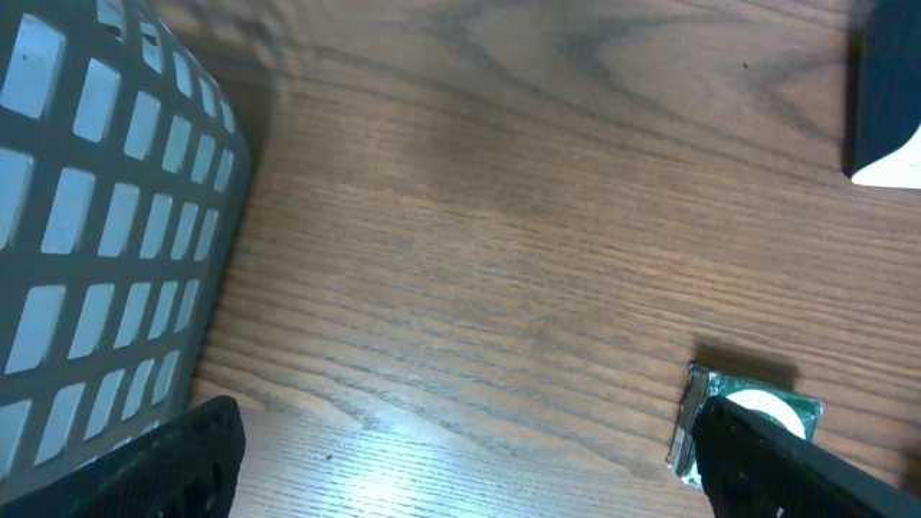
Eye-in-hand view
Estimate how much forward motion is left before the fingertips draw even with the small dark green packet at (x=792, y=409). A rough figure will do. roughly 0.12 m
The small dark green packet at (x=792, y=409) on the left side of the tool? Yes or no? no
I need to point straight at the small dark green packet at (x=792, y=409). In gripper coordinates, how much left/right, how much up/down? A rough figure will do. right: 0.18 m, down: 0.11 m
